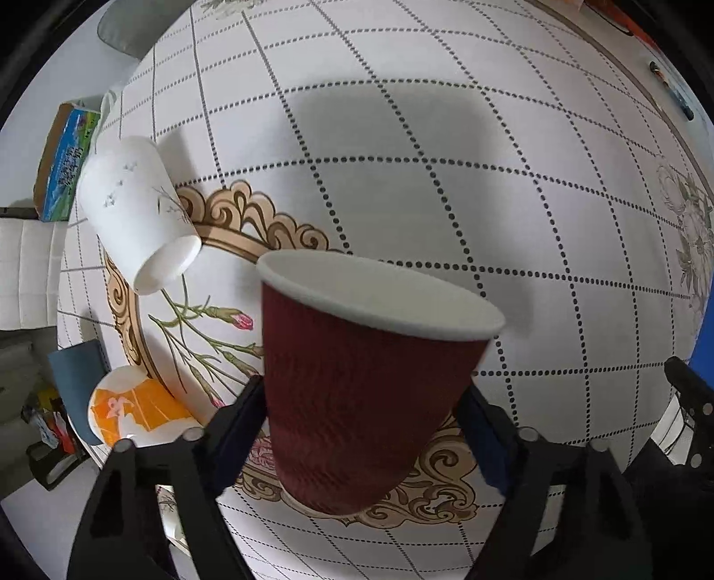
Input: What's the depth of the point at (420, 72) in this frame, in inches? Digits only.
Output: 5.5
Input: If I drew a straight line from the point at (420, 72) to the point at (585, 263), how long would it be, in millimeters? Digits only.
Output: 176
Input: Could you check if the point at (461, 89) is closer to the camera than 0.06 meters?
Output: no
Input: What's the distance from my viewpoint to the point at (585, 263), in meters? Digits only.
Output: 0.140
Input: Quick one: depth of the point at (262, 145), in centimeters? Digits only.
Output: 16.5
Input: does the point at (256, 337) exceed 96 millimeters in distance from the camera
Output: yes
